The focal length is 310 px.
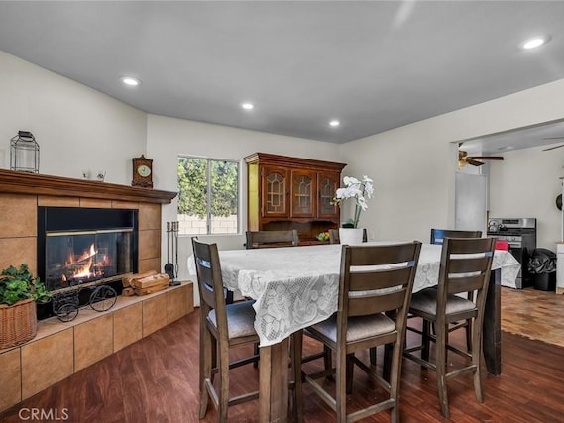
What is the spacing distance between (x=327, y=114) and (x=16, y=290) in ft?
11.1

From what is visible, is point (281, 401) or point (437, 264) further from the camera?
point (437, 264)

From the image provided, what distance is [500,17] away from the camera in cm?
191

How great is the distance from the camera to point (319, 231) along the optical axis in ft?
17.3

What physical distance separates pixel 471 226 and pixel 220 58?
4.42 m

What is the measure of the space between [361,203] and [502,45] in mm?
1559

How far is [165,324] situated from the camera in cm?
332

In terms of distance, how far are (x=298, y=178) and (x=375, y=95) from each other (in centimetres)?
174

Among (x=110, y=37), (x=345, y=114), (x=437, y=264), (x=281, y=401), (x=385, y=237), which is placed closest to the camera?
(x=281, y=401)

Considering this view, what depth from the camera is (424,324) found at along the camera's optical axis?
244cm

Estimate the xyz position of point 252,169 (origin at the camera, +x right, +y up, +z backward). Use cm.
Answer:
(-42, 60, -449)

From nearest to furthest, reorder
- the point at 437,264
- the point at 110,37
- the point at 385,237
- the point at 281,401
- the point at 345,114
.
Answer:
the point at 281,401
the point at 437,264
the point at 110,37
the point at 345,114
the point at 385,237

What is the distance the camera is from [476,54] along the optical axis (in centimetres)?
237

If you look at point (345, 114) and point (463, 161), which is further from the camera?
point (463, 161)

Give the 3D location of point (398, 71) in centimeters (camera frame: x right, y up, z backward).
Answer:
(103, 123, -269)

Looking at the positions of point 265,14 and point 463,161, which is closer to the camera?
point 265,14

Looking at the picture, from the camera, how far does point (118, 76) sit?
115 inches

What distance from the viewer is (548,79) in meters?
2.76

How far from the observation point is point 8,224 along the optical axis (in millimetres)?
2289

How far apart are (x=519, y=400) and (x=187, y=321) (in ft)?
9.86

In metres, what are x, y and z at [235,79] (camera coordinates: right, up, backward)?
(-0.43, 1.23, -2.92)

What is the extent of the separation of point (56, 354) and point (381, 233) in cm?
405

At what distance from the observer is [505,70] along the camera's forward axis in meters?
2.61
